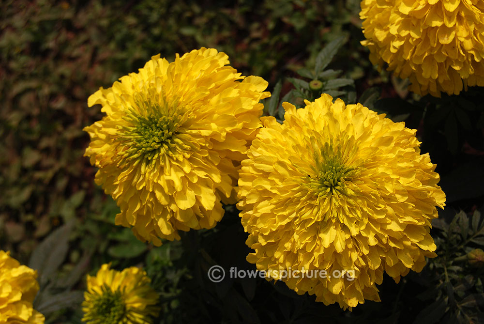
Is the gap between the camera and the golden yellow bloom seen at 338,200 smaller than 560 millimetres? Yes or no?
Yes

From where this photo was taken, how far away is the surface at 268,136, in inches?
Approximately 9.9 inches

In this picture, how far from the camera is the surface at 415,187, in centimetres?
Approximately 23.3 centimetres

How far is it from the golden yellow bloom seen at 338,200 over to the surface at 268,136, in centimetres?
Approximately 3.9 centimetres

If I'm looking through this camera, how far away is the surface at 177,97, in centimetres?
Approximately 26.1 centimetres

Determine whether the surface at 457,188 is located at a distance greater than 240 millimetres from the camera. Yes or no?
Yes

